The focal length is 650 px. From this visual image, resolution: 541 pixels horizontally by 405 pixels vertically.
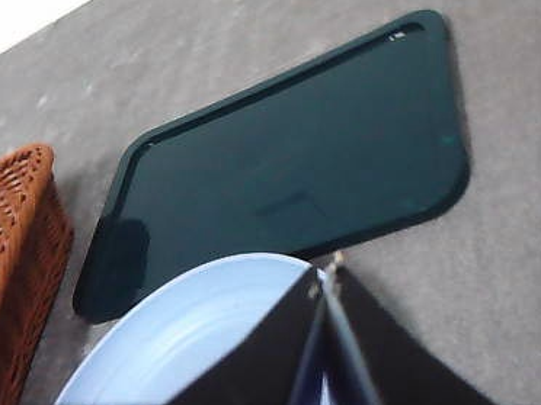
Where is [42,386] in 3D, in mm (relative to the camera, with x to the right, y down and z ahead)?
(-135, 110, 416)

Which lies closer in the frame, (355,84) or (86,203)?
(355,84)

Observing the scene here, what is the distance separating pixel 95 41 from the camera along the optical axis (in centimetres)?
72.4

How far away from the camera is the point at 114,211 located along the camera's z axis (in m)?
0.47

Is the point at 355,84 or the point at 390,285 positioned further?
the point at 355,84

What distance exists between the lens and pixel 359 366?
0.297ft

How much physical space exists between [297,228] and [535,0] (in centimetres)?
18.6

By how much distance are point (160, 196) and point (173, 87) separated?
12.8 cm

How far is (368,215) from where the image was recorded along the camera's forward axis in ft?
1.08

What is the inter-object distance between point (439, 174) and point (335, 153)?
7.5 centimetres

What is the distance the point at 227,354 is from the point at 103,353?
0.29 meters

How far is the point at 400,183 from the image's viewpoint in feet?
1.08

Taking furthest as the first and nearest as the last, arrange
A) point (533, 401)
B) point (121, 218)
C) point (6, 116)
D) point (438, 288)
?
1. point (6, 116)
2. point (121, 218)
3. point (438, 288)
4. point (533, 401)

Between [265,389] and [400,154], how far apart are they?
268 millimetres

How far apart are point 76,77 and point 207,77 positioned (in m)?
0.23

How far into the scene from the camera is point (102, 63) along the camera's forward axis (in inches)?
26.51

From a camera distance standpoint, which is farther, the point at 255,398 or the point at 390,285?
the point at 390,285

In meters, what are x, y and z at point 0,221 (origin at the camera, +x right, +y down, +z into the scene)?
(-0.203, 0.013, 0.519)

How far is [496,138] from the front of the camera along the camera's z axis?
0.32 m

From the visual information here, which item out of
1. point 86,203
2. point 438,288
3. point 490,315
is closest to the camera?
point 490,315

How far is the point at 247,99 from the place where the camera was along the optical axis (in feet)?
1.49

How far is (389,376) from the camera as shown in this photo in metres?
0.09

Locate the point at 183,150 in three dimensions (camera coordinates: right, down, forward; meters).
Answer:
(-0.061, -0.038, 0.472)
